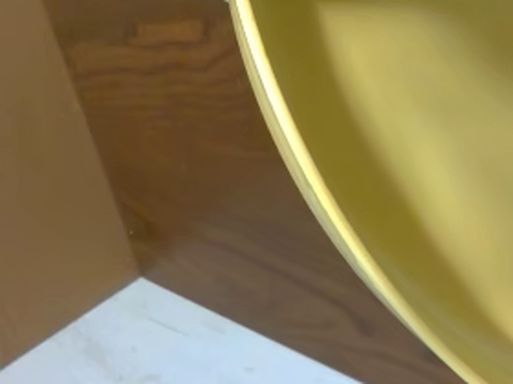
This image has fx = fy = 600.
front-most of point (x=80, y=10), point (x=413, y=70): Point (x=413, y=70)
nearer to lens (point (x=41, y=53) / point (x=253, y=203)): Point (x=253, y=203)
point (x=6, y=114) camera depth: 61.2 cm
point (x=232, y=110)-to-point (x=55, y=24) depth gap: 13.5 cm
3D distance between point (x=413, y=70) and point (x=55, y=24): 59.4 cm
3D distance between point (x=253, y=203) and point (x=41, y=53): 29.7 cm
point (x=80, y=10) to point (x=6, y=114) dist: 13.6 cm
